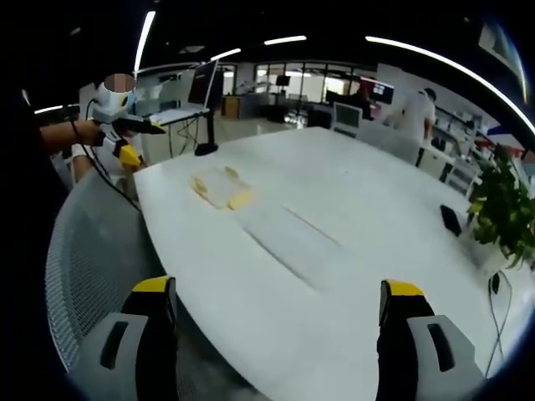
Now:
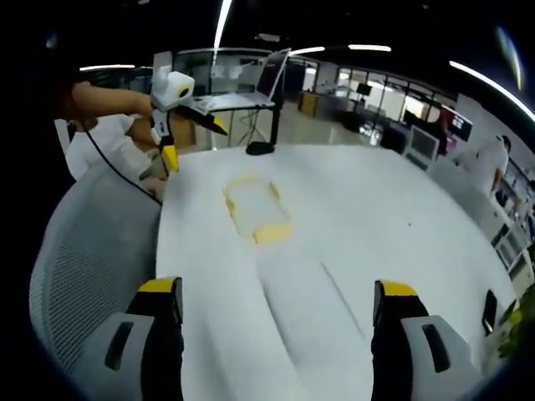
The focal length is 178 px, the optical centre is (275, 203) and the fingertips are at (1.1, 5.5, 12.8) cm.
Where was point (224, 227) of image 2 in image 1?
[199, 207]
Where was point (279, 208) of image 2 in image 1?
[241, 183]
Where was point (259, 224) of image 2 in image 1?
[230, 196]
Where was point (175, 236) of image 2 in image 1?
[163, 225]
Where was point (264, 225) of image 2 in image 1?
[235, 196]
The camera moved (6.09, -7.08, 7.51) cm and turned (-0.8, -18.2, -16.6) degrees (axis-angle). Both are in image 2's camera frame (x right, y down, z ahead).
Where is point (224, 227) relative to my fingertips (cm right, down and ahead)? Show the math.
Same point in image 1: (199, 207)
Lens distortion: too large to triangulate
Depth ≈ 31.9 cm
Right of the camera ≈ -9.4 cm
Down from the camera ≈ 4.5 cm
Offset = (right, down, depth) - fingertips = (-9.4, 4.5, 31.9) - (1.1, 5.5, 12.8) = (-10.5, -1.0, 19.1) cm
If I closed now, would that point be between the fingertips? no
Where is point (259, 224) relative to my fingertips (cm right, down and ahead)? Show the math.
Same point in image 1: (230, 196)
Lens distortion: small
Without the rotation = (230, 196) rotated by (0.8, 18.2, 16.6) degrees = (291, 190)
Disparity in y = 190 - 224 = -34 px
Pixels from centre = 190 - 203 = -13 px
Depth = (focal length · move down - pixels from centre · move ahead) / disparity = (178 · (-7.08) - (-13) · 7.51) / (-34) = (-1260.24 - (-97.63)) / (-34) = -1162.61 / (-34) = 34.2 cm
Right of the camera = (x - centre x) · depth / focal length = (259 - 275) · 34.2 / 178 = -3.1 cm
Down from the camera = (y - centre y) · depth / focal length = (224 - 203) · 34.2 / 178 = 4.0 cm
Offset = (right, down, depth) - fingertips = (-3.1, 4.0, 34.2) - (1.1, 5.5, 12.8) = (-4.2, -1.5, 21.4) cm
If I closed now, would that point be between the fingertips? no
